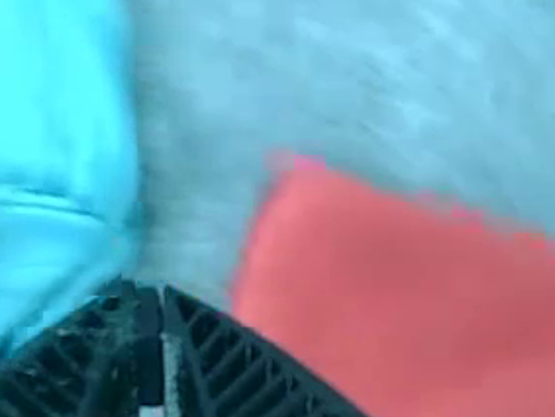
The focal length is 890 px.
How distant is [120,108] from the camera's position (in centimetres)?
19.5

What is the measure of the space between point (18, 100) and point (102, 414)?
97 millimetres

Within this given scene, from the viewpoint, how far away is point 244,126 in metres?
0.213

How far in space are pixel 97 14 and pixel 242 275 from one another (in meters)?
0.067

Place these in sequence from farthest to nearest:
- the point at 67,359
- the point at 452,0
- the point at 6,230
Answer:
the point at 452,0 > the point at 6,230 > the point at 67,359

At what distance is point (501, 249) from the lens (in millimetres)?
217

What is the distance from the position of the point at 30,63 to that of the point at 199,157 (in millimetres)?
45

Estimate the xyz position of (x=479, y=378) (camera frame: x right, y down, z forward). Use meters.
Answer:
(0.047, 0.040, 0.211)

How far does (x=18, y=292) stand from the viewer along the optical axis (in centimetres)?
18.9

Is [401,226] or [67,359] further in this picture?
[401,226]

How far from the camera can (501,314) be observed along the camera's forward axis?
21.5 cm

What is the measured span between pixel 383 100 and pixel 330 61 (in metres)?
0.017

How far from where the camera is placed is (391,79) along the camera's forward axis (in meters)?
0.223

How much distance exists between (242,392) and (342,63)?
0.125 meters

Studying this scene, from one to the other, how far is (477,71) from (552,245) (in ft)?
0.155

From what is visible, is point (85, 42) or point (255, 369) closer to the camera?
point (255, 369)

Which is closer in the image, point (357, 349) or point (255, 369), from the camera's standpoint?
point (255, 369)

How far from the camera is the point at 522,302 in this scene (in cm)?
21.6

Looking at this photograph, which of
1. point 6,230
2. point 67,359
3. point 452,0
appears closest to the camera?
point 67,359

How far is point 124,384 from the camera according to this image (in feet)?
0.394

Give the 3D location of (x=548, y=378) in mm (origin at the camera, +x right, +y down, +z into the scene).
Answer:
(63, 40, 215)

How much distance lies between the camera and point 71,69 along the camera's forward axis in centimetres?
19.1

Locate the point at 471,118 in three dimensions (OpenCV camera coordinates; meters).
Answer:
(0.049, -0.023, 0.228)
